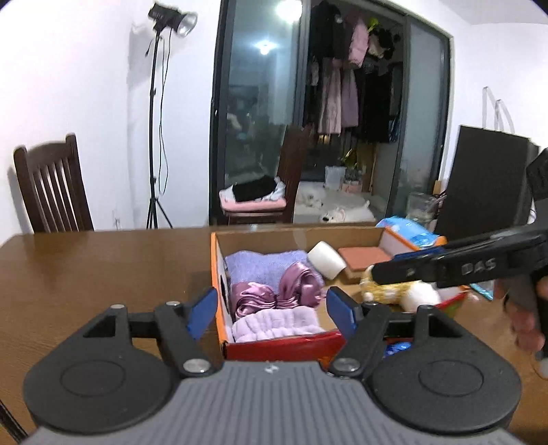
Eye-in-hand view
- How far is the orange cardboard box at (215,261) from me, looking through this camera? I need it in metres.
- That's 0.319 metres.
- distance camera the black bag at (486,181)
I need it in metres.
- About 0.440 metres.
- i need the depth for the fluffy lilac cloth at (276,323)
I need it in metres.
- The depth is 0.257 metres.
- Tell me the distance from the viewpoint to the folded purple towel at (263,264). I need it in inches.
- Maybe 14.5 inches.
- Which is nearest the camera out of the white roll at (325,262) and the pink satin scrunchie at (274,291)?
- That would be the pink satin scrunchie.
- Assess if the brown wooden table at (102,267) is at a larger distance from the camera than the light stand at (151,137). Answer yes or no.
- No
